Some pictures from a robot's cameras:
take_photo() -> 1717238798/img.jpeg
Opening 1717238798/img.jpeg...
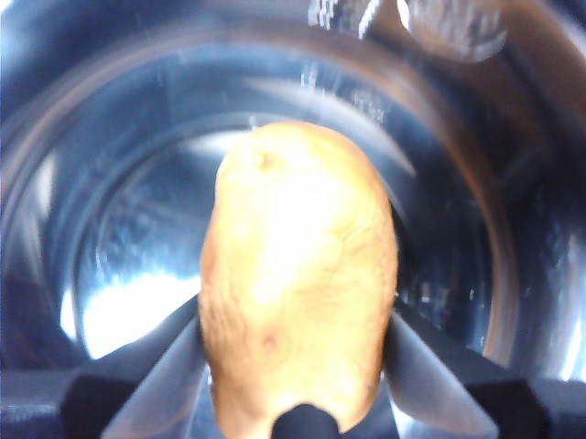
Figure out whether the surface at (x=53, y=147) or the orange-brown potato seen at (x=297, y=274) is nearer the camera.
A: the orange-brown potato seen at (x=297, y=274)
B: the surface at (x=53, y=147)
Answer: A: the orange-brown potato seen at (x=297, y=274)
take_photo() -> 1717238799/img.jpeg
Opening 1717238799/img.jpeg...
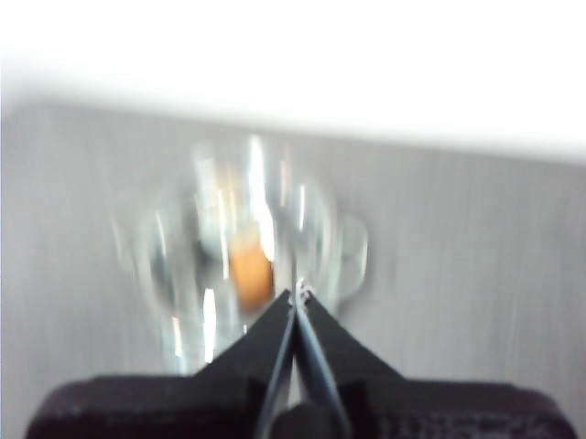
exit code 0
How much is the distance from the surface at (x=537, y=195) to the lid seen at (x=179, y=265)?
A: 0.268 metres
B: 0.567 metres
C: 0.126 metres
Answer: B: 0.567 metres
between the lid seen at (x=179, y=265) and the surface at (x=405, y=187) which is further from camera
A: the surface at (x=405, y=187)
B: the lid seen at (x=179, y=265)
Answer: A: the surface at (x=405, y=187)
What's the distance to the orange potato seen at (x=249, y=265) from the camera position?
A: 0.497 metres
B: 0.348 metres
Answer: A: 0.497 metres
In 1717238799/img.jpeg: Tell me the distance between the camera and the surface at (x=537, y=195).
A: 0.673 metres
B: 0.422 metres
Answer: A: 0.673 metres
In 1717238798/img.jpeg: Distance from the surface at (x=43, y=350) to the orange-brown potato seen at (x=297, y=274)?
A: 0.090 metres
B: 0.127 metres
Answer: B: 0.127 metres
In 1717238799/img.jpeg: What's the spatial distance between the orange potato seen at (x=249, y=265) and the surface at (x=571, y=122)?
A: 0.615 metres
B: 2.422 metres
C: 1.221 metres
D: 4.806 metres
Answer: A: 0.615 metres
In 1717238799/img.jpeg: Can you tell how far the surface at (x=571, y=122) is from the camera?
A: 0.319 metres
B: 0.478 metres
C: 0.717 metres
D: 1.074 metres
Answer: C: 0.717 metres
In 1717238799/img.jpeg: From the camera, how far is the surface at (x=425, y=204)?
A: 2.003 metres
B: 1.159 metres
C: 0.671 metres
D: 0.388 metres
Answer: C: 0.671 metres
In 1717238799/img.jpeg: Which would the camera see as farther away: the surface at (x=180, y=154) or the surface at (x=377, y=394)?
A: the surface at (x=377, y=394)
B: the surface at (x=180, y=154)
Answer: B: the surface at (x=180, y=154)
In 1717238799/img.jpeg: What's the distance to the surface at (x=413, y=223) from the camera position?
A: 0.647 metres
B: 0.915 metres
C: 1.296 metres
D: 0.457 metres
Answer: A: 0.647 metres
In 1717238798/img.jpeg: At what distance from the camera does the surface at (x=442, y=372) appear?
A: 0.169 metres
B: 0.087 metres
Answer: B: 0.087 metres
